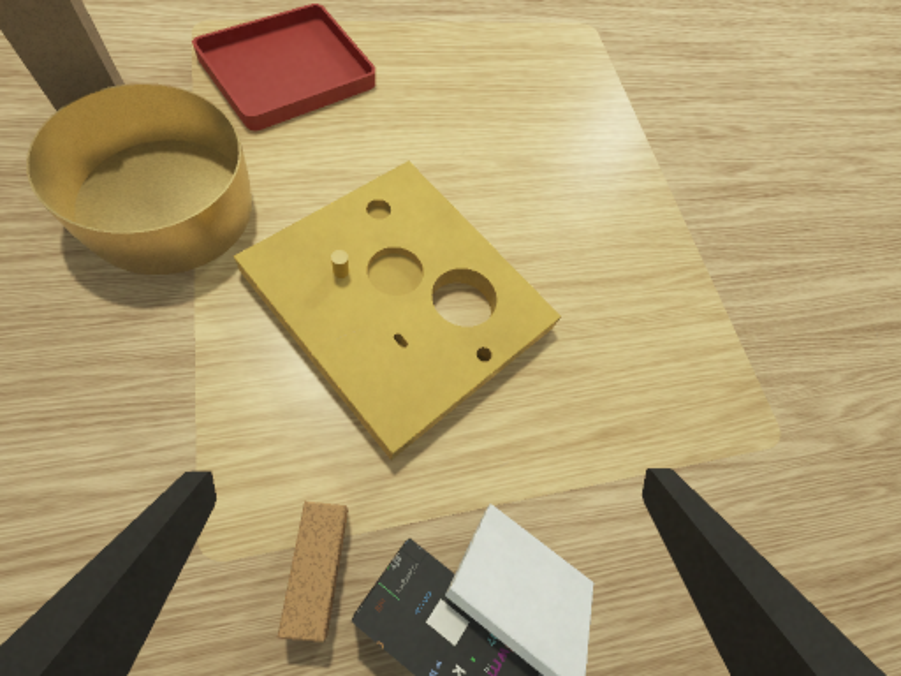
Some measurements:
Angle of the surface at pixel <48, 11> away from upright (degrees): 0 degrees
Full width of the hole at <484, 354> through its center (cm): 1.0 cm
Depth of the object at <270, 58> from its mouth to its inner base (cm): 1.1 cm
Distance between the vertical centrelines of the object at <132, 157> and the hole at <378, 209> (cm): 14.3 cm
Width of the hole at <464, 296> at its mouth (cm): 4.3 cm
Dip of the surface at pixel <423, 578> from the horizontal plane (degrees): 0 degrees
